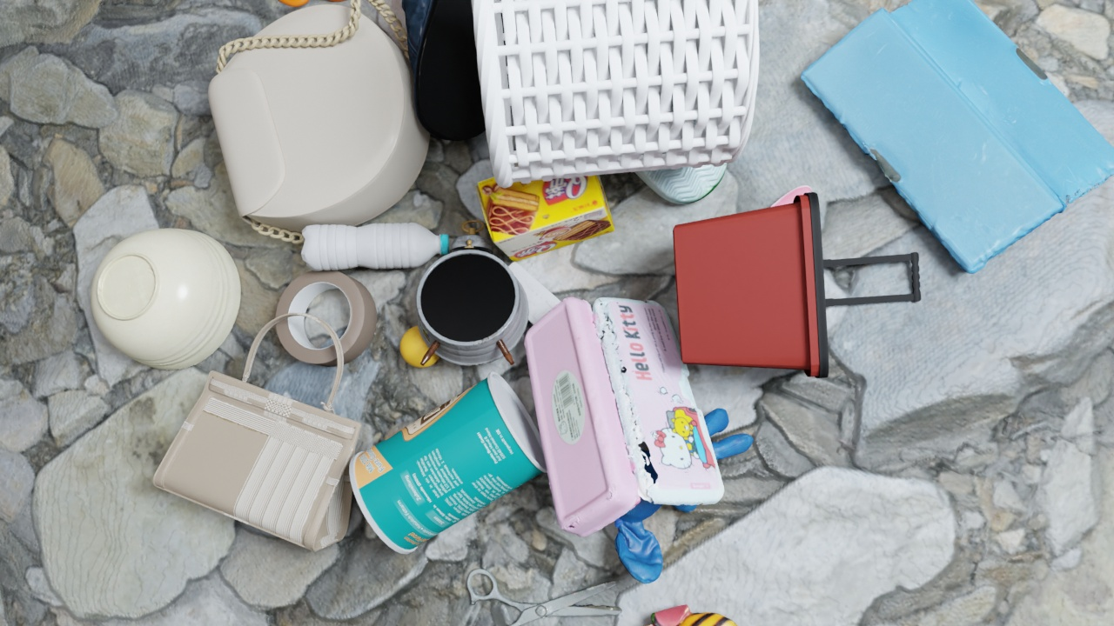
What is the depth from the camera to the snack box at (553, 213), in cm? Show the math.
Opposite edges: (484, 219), (612, 219)
Physical size across the view ≈ 11.7 cm
Size in the image = 612 − 484 = 128 px
Focal length ≈ 800 px
Distance from the camera = focal length × physical size / size in the image = 800 × 11.7 / 128 = 73.1 cm
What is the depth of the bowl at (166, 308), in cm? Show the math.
Opposite edges: (90, 297), (241, 297)
Physical size across the view ≈ 15.3 cm
Size in the image = 241 − 90 = 151 px
Distance from the camera = focal length × physical size / size in the image = 800 × 15.3 / 151 = 81.1 cm
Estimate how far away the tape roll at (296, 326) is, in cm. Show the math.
Opposite edges: (276, 316), (376, 316)
Physical size across the view ≈ 9.9 cm
Size in the image = 376 − 276 = 100 px
Distance from the camera = focal length × physical size / size in the image = 800 × 9.9 / 100 = 79.2 cm
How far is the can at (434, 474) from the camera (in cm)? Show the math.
Opposite edges: (363, 516), (530, 415)
Physical size across the view ≈ 17.1 cm
Size in the image = √((530 − 363)² + (516 − 415)²) = 195 px
Distance from the camera = focal length × physical size / size in the image = 800 × 17.1 / 195 = 70.2 cm
